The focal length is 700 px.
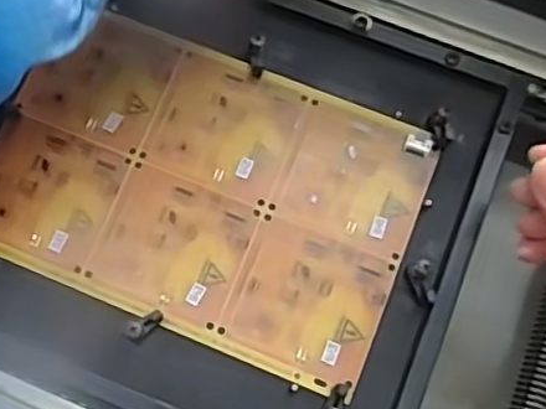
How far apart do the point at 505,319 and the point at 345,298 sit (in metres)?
0.158

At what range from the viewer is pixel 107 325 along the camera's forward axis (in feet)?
1.093

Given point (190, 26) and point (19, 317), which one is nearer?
point (19, 317)

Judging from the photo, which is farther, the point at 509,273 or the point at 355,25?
the point at 509,273

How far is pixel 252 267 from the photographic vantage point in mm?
344

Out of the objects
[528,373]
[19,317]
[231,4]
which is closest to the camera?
[19,317]

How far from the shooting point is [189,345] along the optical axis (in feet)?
1.094

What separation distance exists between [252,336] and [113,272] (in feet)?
0.246

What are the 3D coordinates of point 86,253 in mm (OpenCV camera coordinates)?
(-93, 24, 338)

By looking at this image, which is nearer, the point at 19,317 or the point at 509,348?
the point at 19,317

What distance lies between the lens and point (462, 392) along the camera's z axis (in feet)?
1.495

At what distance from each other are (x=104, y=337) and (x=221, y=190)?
9.4cm

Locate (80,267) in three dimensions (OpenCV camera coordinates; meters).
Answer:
(-0.095, 0.031, 0.336)

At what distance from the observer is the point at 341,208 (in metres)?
0.356

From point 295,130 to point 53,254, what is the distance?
0.139 meters

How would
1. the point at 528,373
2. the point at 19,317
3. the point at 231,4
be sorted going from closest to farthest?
1. the point at 19,317
2. the point at 231,4
3. the point at 528,373

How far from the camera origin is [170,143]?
1.171 ft

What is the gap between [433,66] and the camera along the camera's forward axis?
0.378 m

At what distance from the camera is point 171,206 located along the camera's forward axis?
0.348 metres

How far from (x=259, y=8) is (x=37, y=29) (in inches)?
6.19

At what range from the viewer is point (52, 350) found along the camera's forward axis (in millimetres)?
331

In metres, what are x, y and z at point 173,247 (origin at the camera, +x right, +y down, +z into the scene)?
(-0.050, 0.021, 0.343)

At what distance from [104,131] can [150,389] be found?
0.132 metres
